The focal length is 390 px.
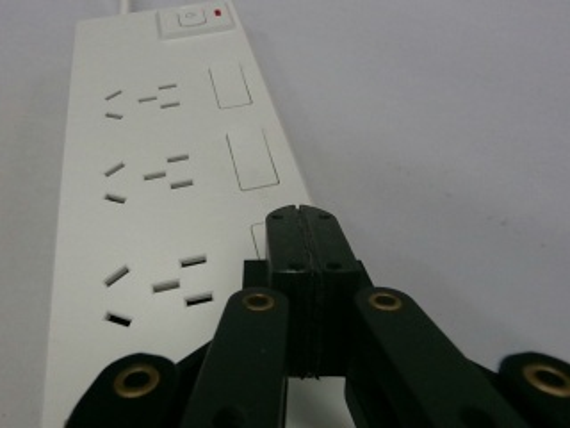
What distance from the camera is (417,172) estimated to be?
17.0 centimetres

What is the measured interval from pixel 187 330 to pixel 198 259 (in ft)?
0.07

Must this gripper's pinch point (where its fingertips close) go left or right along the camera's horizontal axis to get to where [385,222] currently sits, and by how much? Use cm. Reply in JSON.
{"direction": "right", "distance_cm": 3.7}

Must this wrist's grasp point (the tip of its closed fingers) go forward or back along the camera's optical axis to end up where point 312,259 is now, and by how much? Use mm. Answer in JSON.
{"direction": "back", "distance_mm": 30}

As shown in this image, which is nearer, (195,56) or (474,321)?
(474,321)

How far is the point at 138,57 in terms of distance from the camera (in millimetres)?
175

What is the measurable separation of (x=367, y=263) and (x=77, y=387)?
99 mm

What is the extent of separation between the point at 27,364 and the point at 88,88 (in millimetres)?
112

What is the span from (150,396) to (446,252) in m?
0.12

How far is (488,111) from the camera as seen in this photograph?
193mm

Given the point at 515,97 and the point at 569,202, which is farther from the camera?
the point at 515,97

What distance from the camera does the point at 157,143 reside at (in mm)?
143

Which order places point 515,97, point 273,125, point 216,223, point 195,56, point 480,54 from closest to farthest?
point 216,223, point 273,125, point 195,56, point 515,97, point 480,54

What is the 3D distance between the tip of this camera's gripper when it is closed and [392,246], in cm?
5.2

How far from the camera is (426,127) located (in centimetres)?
18.6

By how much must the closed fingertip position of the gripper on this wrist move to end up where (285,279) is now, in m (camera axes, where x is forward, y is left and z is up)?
(-0.034, 0.002, -0.005)

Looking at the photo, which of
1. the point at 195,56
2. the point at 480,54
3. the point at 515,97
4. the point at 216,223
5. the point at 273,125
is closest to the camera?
the point at 216,223

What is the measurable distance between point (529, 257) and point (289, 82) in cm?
13.5

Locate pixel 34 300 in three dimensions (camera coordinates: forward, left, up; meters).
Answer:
(0.131, 0.089, -0.031)

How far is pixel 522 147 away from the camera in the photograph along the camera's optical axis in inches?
7.08

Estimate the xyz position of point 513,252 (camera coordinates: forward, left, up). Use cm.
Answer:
(14.8, -8.5, -1.4)

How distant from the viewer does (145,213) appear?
0.410ft

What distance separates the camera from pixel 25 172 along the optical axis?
0.543 feet

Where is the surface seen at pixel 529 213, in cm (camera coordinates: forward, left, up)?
(15.8, -9.7, 0.0)

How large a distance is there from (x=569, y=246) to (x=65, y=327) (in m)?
0.17

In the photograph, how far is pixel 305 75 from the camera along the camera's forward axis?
20.8 cm

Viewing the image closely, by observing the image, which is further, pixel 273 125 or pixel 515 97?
pixel 515 97
